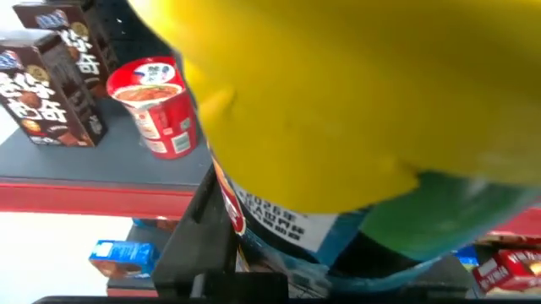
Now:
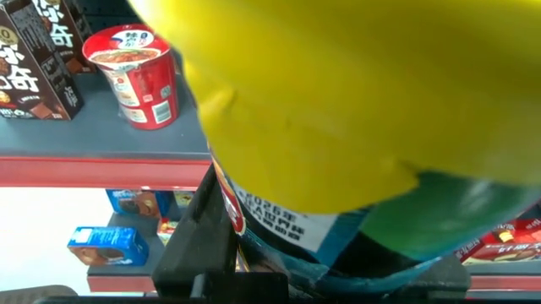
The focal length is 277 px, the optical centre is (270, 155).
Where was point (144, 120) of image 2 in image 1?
[164, 150]
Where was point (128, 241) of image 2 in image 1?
[145, 257]
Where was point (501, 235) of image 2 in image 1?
[532, 266]
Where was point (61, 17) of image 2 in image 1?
[89, 47]
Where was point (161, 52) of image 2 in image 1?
[181, 89]
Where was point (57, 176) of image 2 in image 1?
[81, 204]
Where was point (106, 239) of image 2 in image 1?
[125, 254]
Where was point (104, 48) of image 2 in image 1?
[127, 84]
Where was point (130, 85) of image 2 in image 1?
[151, 121]
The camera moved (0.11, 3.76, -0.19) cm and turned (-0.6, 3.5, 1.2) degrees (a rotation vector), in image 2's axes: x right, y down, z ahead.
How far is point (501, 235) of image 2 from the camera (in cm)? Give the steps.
Same point in image 1: (532, 266)
Lens distortion: small
Without the rotation = (532, 266) rotated by (0.6, -3.5, -1.2) degrees = (503, 252)
Disparity in y = 252 − 235 = 17 px
Pixels from centre = 252 − 155 = 97 px
Depth = (focal length × move down − pixels from centre × move ahead) / disparity = (277 × 3.76 − 97 × (-0.19)) / 17 = (1041.52 − (-18.43)) / 17 = 1059.95 / 17 = 62.4 cm
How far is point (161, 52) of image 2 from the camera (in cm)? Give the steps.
Same point in image 1: (181, 89)
Lens distortion: small
Without the rotation = (181, 89) rotated by (0.6, -3.5, -1.2) degrees = (160, 87)
Disparity in y = 87 − 52 = 35 px
Pixels from centre = 87 − 155 = -68 px
Depth = (focal length × move down − pixels from centre × move ahead) / disparity = (277 × 3.76 − (-68) × (-0.19)) / 35 = (1041.52 − 12.92) / 35 = 1028.6 / 35 = 29.4 cm
